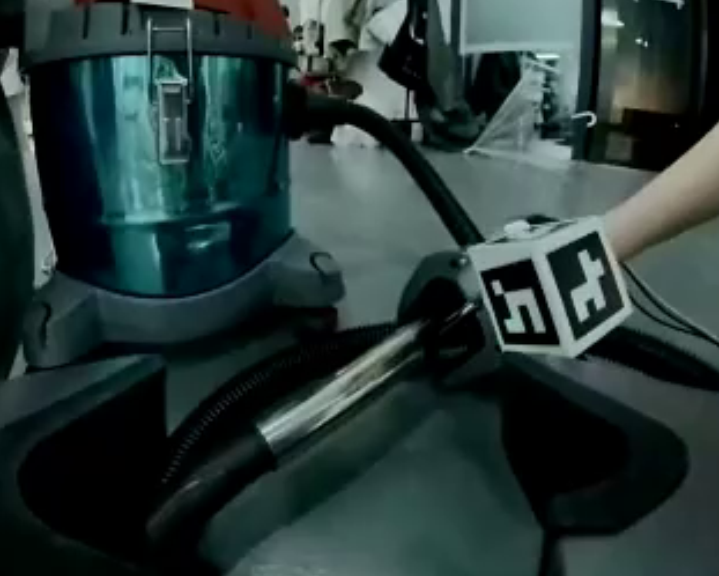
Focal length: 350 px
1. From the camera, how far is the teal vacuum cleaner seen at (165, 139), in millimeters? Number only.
250
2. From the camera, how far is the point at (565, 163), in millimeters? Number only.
1653
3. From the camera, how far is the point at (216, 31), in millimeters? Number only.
231
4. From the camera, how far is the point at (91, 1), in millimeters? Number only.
172
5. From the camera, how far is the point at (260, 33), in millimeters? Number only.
269
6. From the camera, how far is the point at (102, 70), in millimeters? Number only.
200
